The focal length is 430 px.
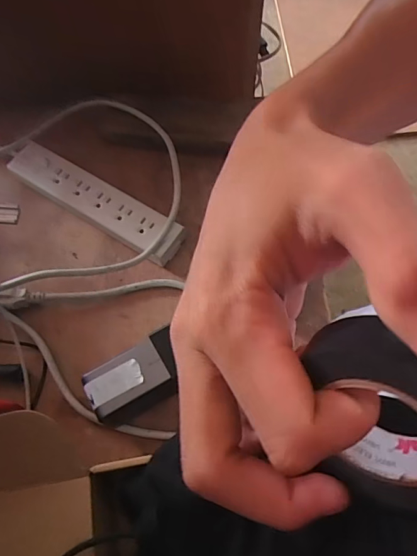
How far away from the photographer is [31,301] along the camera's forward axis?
0.481 metres

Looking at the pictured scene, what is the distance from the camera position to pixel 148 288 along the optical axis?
19.49 inches

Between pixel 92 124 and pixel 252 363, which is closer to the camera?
pixel 252 363

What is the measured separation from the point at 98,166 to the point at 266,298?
44.8 centimetres

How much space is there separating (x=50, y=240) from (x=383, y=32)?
429 mm

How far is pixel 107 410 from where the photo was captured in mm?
388

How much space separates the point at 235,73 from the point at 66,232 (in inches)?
19.79

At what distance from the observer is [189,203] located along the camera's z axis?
0.540 m

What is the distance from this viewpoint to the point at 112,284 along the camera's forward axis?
1.654 ft

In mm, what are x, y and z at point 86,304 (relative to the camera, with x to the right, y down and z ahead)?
(-140, 30, 491)

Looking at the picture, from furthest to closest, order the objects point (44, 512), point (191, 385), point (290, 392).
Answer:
1. point (44, 512)
2. point (191, 385)
3. point (290, 392)

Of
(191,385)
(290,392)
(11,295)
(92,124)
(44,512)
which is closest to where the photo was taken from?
(290,392)

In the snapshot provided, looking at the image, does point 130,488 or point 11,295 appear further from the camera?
point 11,295

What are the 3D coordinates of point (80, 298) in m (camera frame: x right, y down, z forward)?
(-0.147, 0.024, 0.490)

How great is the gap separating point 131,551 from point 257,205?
368 mm

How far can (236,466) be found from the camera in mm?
142

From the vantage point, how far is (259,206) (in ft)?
0.481

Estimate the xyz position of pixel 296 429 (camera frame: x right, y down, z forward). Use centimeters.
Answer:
(2.5, 4.3, 12.2)

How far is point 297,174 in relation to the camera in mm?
139

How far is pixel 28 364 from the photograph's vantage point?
465 millimetres

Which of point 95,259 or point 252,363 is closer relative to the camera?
point 252,363

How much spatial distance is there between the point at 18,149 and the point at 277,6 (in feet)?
6.740

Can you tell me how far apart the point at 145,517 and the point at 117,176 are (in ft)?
1.239
